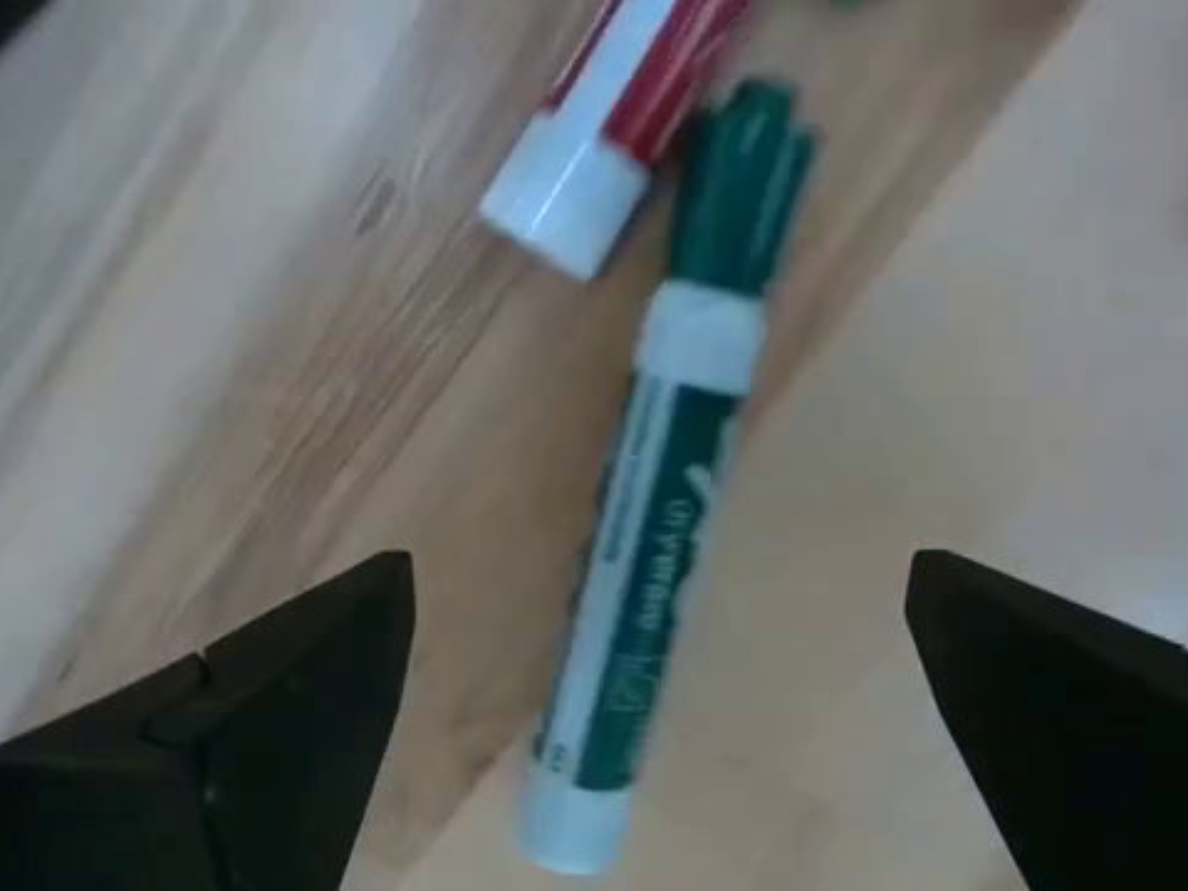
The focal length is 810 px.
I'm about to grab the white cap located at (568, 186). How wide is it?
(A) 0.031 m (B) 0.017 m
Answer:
(B) 0.017 m
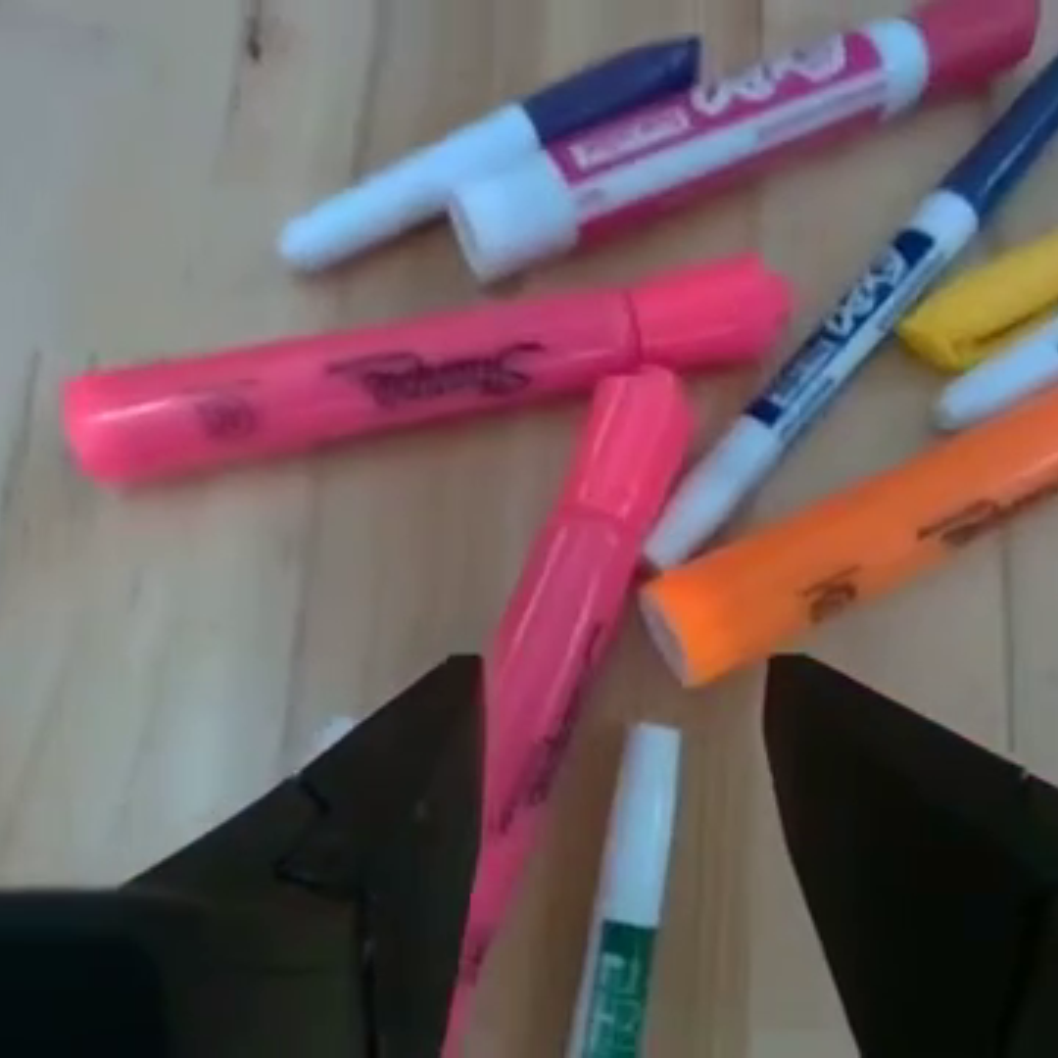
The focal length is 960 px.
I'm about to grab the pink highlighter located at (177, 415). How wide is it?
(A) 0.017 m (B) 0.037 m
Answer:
(A) 0.017 m
